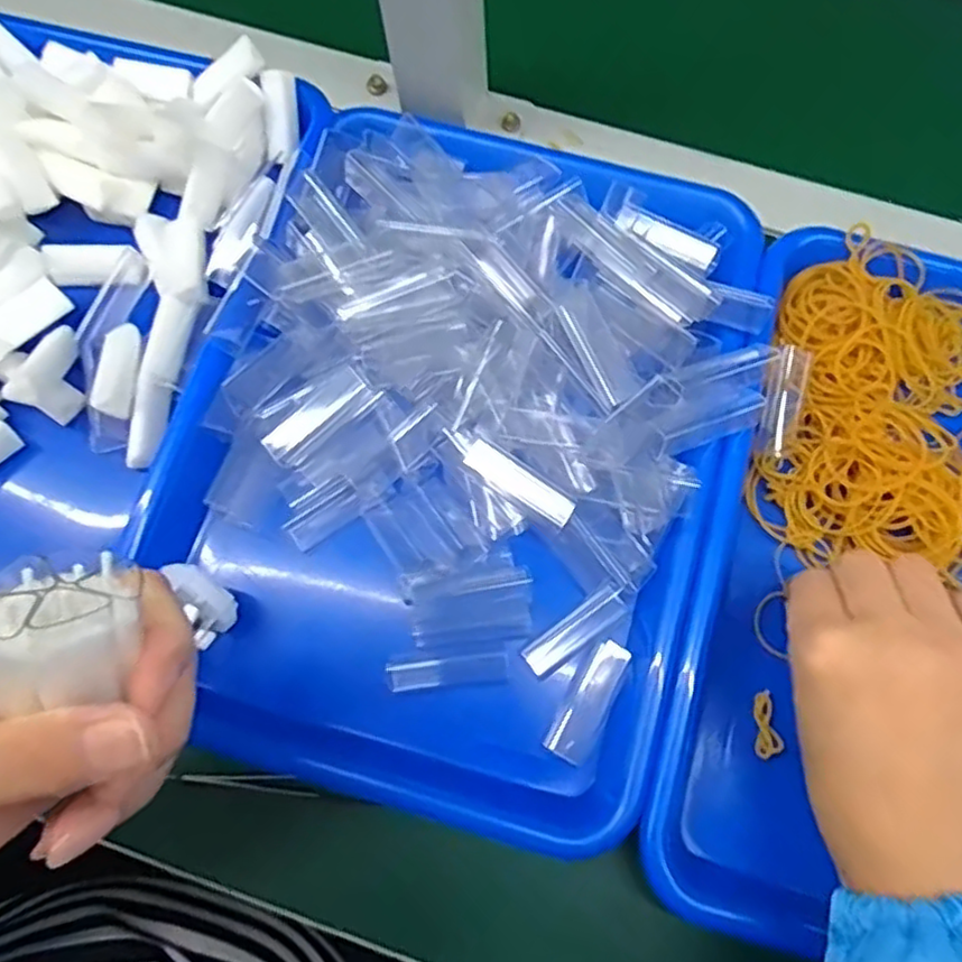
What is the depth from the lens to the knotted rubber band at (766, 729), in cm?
32.7
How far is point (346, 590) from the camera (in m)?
0.319
